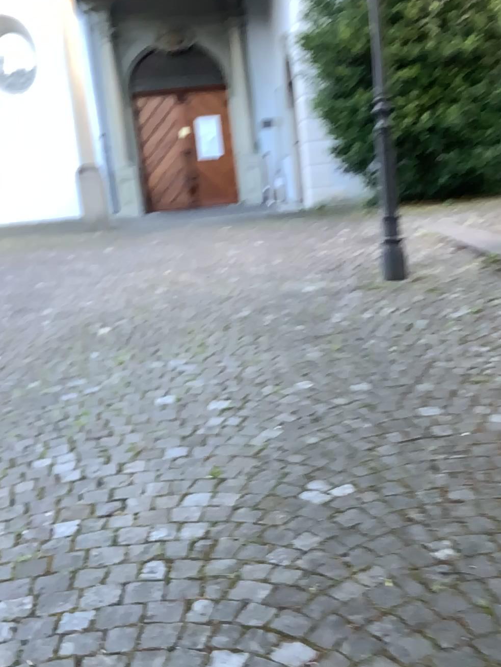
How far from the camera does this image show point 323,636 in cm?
198

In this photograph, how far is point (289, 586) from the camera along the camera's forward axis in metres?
2.21

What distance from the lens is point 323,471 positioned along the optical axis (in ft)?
9.43

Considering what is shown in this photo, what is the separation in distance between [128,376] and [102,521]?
5.11ft

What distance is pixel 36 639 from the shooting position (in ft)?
6.91

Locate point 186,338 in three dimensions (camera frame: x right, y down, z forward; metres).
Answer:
(-0.38, 0.03, 4.79)

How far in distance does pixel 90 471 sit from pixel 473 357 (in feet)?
6.39

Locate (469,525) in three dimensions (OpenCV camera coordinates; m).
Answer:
(0.66, 0.58, 2.42)

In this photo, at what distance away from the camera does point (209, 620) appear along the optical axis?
2.10m

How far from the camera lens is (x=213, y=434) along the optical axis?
331cm

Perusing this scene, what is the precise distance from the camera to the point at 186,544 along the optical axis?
2485 millimetres

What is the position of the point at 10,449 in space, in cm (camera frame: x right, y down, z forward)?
(-100, 49, 342)

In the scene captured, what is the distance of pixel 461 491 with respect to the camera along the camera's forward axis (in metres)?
2.64

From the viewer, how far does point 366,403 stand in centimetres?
348
